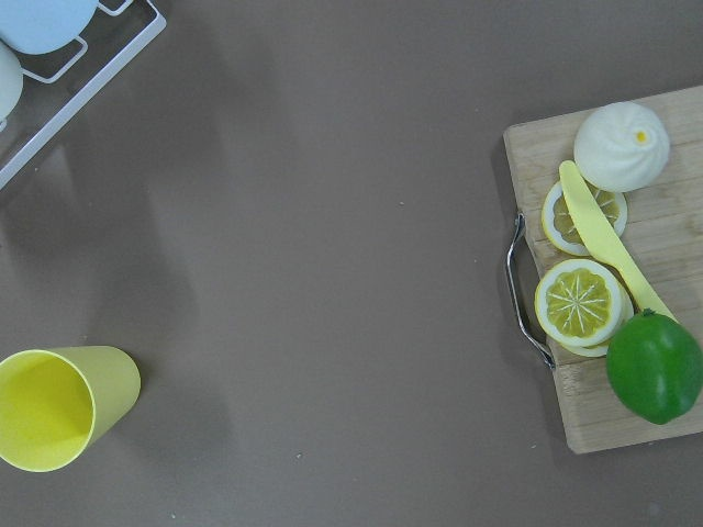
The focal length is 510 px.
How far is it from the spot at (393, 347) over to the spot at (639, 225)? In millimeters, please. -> 194 mm.
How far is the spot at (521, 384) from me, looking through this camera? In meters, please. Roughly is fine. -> 0.38 m.
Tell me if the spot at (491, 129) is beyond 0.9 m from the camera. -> No.
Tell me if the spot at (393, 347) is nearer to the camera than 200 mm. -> No.
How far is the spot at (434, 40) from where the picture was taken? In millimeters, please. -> 384 mm.
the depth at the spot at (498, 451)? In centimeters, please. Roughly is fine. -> 38 cm.
